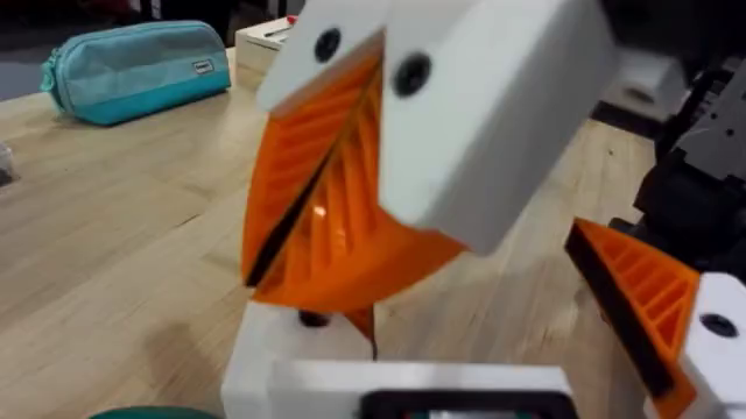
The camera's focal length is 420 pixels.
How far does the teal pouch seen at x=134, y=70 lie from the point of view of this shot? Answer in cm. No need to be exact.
51 centimetres
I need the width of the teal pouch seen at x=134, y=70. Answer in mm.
103 millimetres
